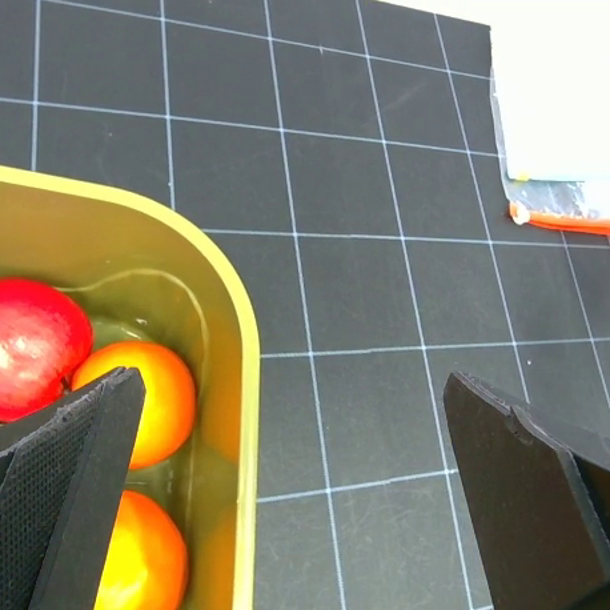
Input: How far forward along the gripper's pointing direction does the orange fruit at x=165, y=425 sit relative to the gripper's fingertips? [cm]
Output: 5.7
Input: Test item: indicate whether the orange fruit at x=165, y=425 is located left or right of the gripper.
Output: left
